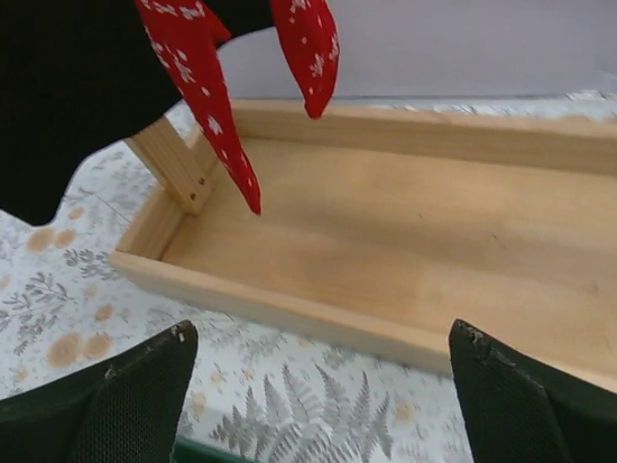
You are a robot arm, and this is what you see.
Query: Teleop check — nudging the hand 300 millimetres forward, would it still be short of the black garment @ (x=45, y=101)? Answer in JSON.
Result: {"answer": false}
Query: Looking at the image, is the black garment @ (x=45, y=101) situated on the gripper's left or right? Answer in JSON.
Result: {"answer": "left"}
